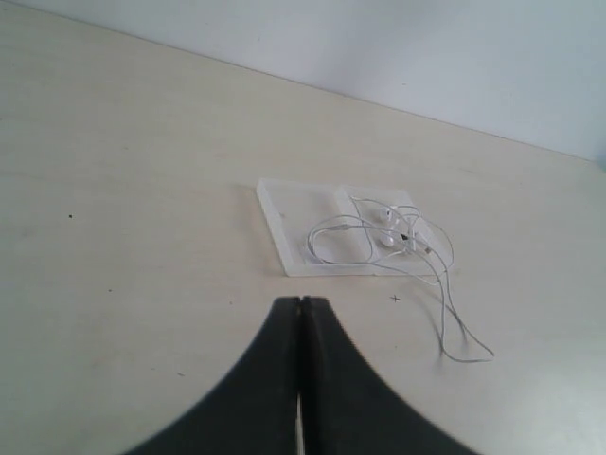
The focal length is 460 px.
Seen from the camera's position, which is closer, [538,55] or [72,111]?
[72,111]

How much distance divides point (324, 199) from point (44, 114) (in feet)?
0.897

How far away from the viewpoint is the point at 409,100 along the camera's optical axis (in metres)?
0.757

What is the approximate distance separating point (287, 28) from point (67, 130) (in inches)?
12.86

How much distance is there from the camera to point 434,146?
28.13 inches

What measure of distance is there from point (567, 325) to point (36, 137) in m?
0.547

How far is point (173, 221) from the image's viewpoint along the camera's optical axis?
383mm

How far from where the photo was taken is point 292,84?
26.40 inches

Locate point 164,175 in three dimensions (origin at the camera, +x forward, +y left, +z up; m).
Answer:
(0.420, 0.123, 0.027)

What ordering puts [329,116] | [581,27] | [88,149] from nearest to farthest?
[88,149], [329,116], [581,27]

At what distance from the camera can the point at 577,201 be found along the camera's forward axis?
778 mm

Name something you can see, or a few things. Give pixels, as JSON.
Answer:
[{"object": "clear case", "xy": [289, 213]}, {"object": "white earphone cable", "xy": [393, 238]}]

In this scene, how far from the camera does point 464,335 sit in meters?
0.424

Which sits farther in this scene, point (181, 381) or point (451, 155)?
point (451, 155)

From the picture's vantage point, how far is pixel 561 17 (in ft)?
2.352

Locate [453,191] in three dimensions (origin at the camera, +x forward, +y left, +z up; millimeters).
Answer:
(626, -203, 20)

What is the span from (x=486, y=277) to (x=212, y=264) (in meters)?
0.306

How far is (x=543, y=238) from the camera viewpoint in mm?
630
